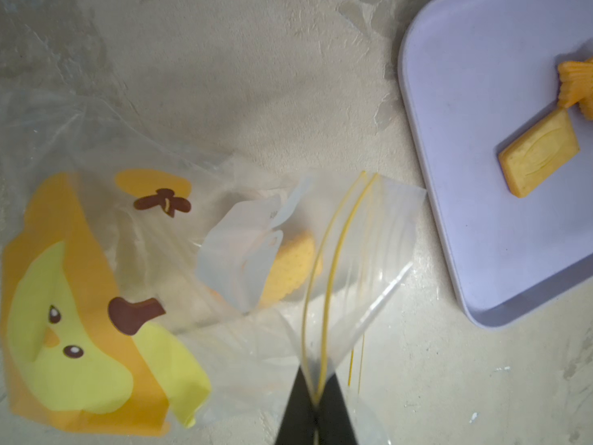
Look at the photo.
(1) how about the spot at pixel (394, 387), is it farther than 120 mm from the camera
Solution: yes
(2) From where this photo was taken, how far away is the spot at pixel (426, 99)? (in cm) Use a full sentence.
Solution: The estimated depth of the spot at pixel (426, 99) from the camera is 16.9 cm.
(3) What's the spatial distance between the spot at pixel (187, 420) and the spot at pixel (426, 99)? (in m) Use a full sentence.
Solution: The distance separating the spot at pixel (187, 420) and the spot at pixel (426, 99) is roughly 0.258 m.
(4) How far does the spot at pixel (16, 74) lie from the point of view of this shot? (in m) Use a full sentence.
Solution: The camera is separated from the spot at pixel (16, 74) by 0.149 m.
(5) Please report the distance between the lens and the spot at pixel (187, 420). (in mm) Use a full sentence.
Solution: The camera is separated from the spot at pixel (187, 420) by 193 mm.
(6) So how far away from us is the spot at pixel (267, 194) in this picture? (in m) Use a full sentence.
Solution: Seen from the camera, the spot at pixel (267, 194) lies at a depth of 0.173 m.
